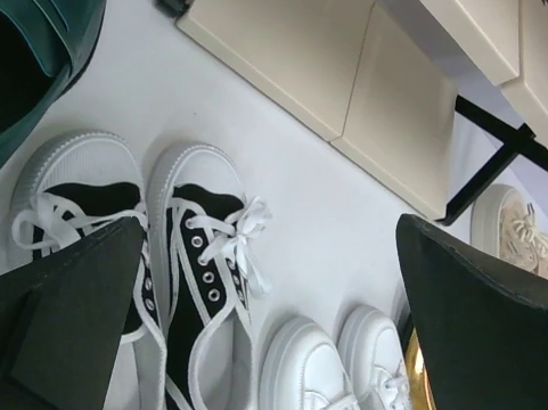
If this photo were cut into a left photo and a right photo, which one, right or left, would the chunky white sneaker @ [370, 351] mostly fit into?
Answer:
Right
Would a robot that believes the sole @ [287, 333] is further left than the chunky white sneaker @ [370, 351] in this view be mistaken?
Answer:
No
